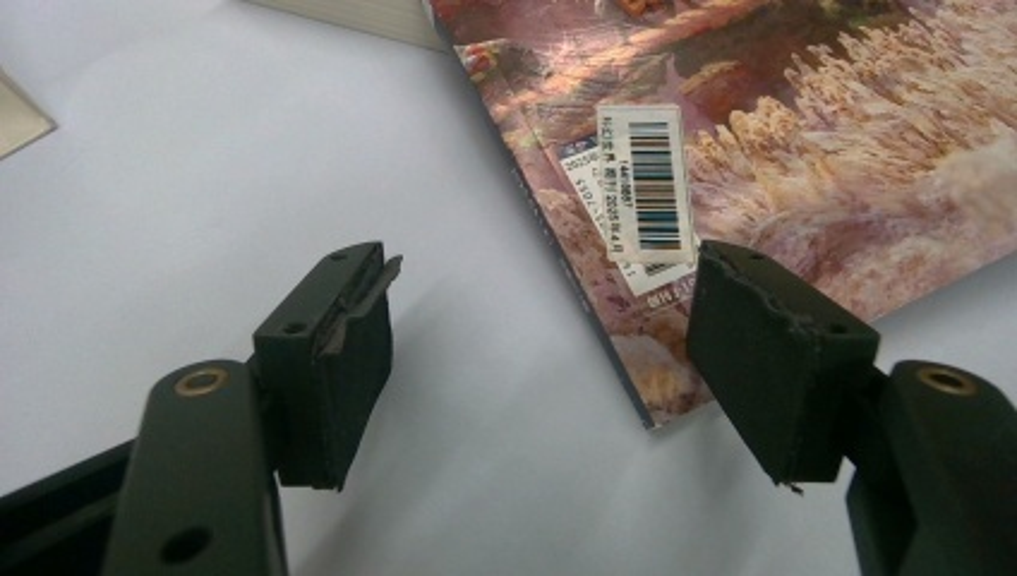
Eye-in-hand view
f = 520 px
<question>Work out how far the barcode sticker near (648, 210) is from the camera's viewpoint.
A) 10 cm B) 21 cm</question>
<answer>A</answer>
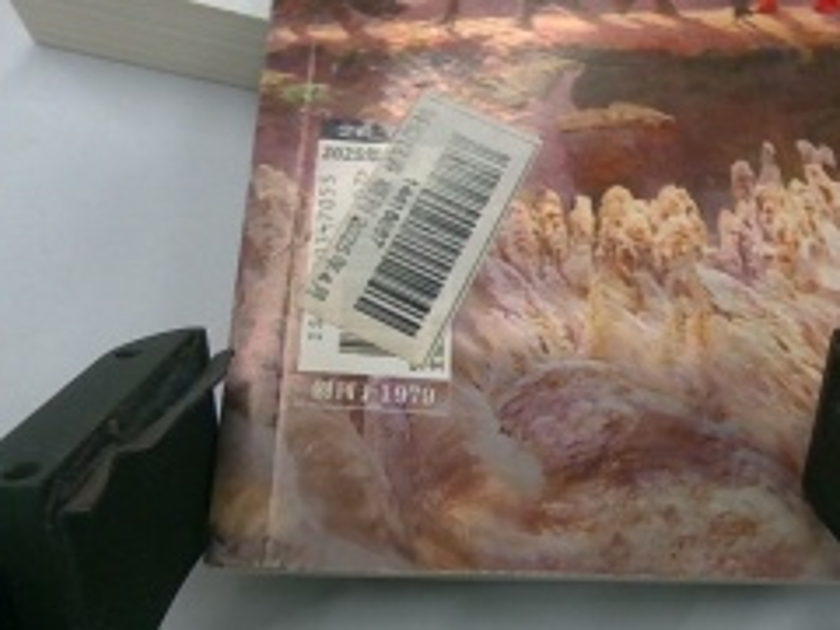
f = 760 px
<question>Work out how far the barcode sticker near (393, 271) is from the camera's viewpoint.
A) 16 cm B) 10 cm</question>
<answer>B</answer>
